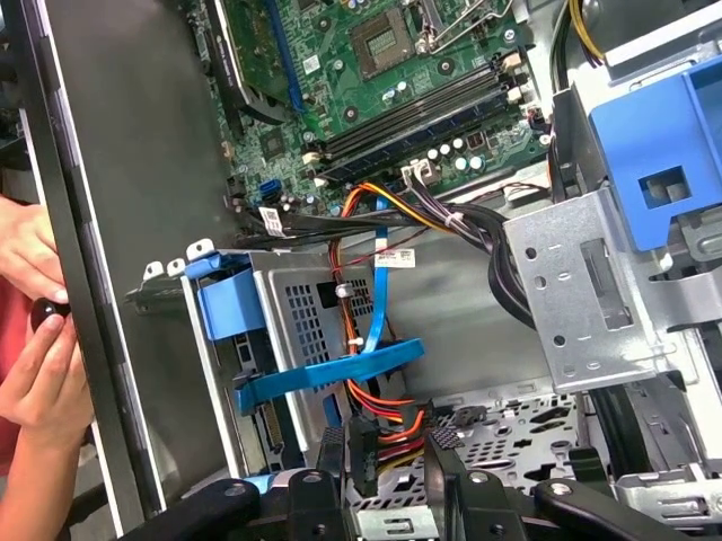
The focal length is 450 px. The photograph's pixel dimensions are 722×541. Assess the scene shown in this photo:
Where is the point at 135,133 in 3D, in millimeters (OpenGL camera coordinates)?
(-146, 93, -292)

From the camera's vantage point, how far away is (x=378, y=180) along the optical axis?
323mm

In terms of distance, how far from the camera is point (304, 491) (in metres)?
0.106

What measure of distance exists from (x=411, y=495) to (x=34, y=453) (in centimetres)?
50.5

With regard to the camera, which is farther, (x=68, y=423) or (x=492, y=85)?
(x=68, y=423)

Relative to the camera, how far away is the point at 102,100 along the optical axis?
0.879 ft

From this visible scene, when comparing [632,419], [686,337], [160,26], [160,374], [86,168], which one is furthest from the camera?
[160,26]

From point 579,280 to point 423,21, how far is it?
23.9cm

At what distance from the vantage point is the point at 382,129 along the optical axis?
0.318m

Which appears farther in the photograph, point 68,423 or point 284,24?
point 68,423

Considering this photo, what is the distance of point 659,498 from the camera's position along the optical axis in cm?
13.3

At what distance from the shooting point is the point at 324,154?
334 millimetres

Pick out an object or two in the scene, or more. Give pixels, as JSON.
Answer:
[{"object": "blue cable", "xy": [339, 366]}]

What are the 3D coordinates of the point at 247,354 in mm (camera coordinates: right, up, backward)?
(-54, -38, -218)

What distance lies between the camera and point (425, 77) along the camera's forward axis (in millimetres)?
311

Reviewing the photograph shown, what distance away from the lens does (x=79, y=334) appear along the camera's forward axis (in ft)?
0.761

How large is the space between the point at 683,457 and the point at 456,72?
0.830 ft

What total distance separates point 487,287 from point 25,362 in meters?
0.434
